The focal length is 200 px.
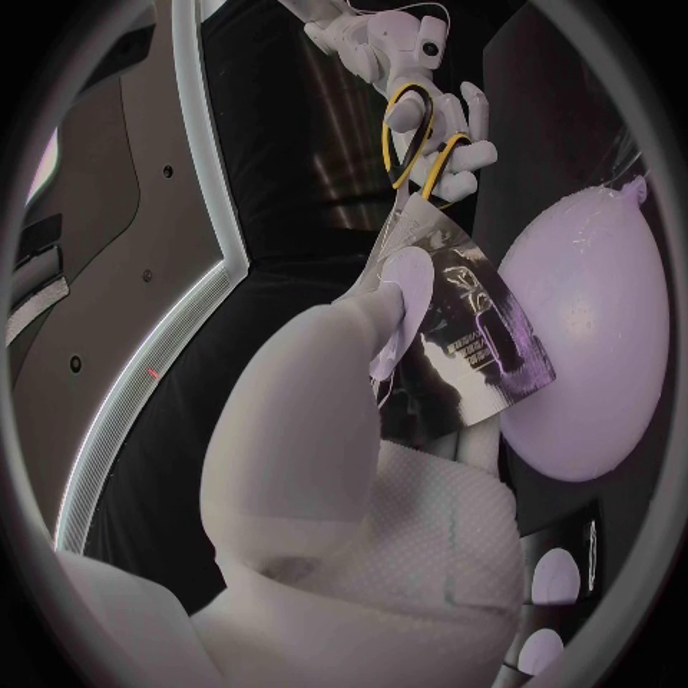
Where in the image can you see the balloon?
(595, 351)

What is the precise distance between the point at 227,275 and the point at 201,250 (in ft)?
0.95

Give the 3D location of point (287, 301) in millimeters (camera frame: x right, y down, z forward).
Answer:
(-377, -221, 1197)

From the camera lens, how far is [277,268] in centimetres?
146.0

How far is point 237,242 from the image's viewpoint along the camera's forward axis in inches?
55.40

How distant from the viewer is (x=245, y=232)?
141.8 centimetres

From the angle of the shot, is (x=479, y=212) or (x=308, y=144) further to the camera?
(x=308, y=144)

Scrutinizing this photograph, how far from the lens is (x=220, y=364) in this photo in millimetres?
967

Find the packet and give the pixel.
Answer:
[466, 337]

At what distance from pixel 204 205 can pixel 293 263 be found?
78.9 cm

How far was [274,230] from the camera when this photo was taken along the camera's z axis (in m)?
1.32

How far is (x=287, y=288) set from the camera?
1287 mm

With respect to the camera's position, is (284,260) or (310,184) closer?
(310,184)

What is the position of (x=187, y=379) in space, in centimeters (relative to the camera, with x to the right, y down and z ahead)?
(-96.5, 16.8, 93.8)

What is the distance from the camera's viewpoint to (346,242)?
122.8cm

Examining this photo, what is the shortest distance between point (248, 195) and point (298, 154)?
1.700ft

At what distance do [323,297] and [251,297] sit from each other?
0.60 meters

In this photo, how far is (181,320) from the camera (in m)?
1.07

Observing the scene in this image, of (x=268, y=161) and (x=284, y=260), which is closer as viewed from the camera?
(x=268, y=161)
